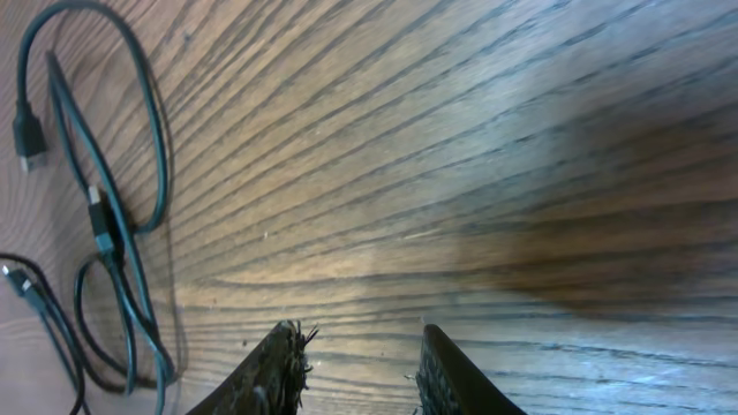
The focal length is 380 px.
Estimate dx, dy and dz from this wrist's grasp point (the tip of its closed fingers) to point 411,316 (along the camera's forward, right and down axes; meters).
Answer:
(0.029, 0.015, 0.002)

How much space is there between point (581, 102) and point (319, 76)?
7.7 cm

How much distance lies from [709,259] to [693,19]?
50mm

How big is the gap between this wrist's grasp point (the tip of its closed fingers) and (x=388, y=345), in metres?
0.040

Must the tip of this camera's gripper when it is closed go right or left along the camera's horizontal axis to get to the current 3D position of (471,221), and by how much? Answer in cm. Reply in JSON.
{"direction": "right", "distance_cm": 3.0}

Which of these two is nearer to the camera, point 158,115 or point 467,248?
point 467,248

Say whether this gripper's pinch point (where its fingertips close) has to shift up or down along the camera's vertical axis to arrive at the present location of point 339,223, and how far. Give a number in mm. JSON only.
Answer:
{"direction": "up", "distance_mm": 29}

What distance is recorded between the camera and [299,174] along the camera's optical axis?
0.445ft

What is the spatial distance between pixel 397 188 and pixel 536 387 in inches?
2.77

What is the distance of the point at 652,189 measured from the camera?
0.271 feet

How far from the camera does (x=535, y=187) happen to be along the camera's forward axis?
95 millimetres

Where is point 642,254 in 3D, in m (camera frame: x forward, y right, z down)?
(0.086, 0.064, 0.011)

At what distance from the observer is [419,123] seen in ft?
0.354

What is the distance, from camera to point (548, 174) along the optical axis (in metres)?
0.093

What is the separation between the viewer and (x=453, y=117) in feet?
0.336

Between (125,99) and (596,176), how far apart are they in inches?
8.09

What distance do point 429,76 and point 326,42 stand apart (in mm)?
37

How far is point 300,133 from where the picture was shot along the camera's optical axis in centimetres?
13.1

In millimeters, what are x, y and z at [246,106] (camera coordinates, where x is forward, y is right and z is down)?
(142, -46, -38)

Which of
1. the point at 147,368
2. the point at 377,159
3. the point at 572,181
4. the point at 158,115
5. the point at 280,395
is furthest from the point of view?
the point at 147,368

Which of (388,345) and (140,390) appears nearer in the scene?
(388,345)

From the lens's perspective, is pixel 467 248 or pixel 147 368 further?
pixel 147 368

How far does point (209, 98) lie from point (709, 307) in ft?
0.558

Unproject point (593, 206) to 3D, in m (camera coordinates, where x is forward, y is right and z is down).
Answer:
(0.089, 0.055, 0.000)

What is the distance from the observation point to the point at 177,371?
218 millimetres

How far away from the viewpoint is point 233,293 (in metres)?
0.172

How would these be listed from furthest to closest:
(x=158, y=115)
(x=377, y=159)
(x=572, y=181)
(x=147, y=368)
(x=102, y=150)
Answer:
(x=147, y=368) > (x=102, y=150) > (x=158, y=115) > (x=377, y=159) > (x=572, y=181)
